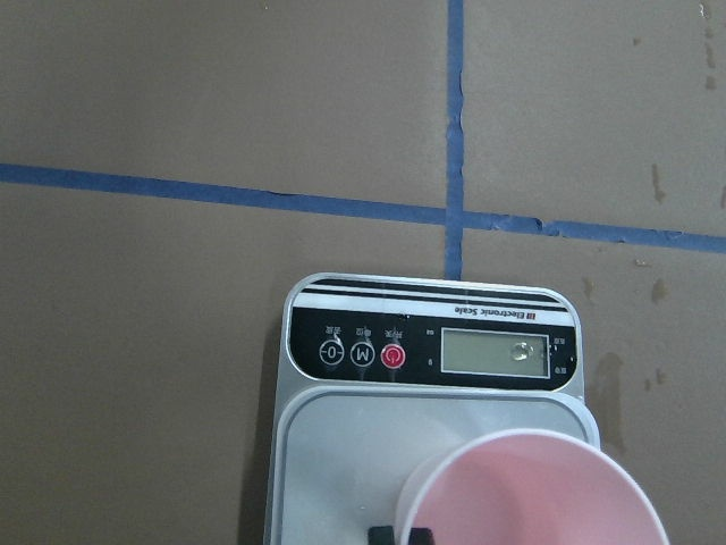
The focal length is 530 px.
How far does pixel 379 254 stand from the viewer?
0.926 ft

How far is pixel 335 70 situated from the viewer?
304mm

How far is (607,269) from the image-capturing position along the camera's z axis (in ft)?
0.970

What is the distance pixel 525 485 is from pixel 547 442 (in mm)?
35

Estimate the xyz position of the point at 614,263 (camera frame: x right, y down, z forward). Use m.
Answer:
(0.141, -0.007, 0.297)

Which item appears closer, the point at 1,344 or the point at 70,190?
the point at 1,344

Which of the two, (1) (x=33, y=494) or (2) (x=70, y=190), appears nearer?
(1) (x=33, y=494)

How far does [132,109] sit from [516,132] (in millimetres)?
216

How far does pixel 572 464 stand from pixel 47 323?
0.244 metres

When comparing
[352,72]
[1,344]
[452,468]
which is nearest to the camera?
[452,468]

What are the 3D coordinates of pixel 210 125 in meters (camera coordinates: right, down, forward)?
(-0.084, -0.082, 0.288)

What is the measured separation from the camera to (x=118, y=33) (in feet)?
0.967

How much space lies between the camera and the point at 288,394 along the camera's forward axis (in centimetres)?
24.3

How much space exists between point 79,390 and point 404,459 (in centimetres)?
15.6

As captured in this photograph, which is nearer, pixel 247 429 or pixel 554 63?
pixel 247 429

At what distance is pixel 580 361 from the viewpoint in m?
0.261

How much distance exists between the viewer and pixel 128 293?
0.264m

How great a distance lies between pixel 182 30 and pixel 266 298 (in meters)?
0.163

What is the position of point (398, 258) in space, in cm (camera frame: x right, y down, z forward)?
(1.9, -0.9, 28.3)

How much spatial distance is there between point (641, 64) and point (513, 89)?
0.088 metres

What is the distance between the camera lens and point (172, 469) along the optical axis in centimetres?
24.8

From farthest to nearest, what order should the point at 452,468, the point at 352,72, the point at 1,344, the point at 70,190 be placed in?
the point at 352,72, the point at 70,190, the point at 1,344, the point at 452,468

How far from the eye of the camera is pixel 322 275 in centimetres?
25.8
